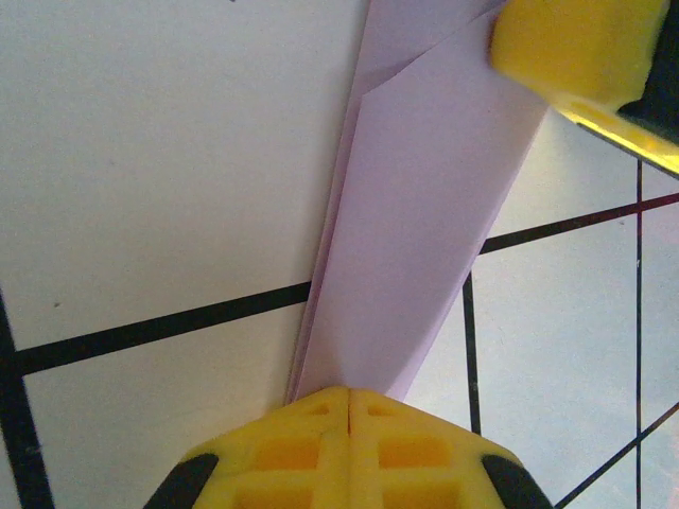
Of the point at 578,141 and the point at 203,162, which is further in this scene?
the point at 578,141

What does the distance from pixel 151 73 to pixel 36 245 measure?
0.108 ft

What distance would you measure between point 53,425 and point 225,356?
29mm

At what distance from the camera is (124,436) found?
0.072 metres

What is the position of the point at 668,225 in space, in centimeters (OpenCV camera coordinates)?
(14.3, -1.4, 18.0)

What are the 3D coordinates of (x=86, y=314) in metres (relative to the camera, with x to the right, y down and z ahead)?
(-0.041, 0.009, 0.068)

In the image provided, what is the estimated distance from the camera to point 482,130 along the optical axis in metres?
0.110

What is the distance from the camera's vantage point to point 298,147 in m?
0.085

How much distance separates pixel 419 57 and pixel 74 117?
0.073m

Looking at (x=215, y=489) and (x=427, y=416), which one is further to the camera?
(x=427, y=416)

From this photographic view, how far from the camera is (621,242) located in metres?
0.158

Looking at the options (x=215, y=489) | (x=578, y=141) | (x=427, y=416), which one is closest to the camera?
(x=215, y=489)

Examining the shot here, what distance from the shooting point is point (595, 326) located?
0.503 ft

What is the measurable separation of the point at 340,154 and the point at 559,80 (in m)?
0.049

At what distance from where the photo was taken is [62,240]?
0.065m

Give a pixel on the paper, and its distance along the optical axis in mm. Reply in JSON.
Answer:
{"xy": [424, 212], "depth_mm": 103}

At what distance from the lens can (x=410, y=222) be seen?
0.101 meters

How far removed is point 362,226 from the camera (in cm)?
9.4
